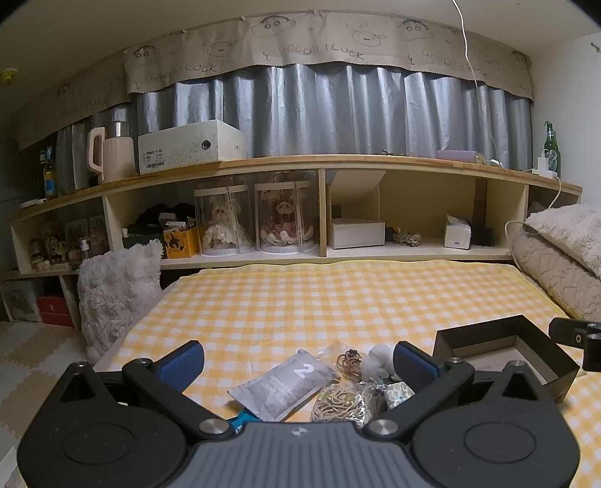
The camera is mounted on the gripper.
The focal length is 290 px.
From this vantage point, how far off is the spot at (227, 57)? Give it in metres. Format: JSON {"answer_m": 0.933}
What distance is the spot at (136, 283) from the camera at? Give it in metres. Format: JSON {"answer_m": 0.716}
Which is nearer in depth, the spot at (525, 349) or the spot at (275, 457)? Format: JSON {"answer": "spot at (275, 457)"}
Under 0.57 m from the camera, the spot at (293, 259)? Format: JSON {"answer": false}
What's the distance from my viewpoint to the spot at (317, 319)? Give it in metres. Format: JSON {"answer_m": 0.553}
How far apart are the spot at (275, 457) and the spot at (293, 259) in real space, point to point? Give it in metres. Format: JSON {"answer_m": 0.779}
I need to know: is the spot at (535, 196) over 0.4 m from the camera? Format: JSON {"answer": true}
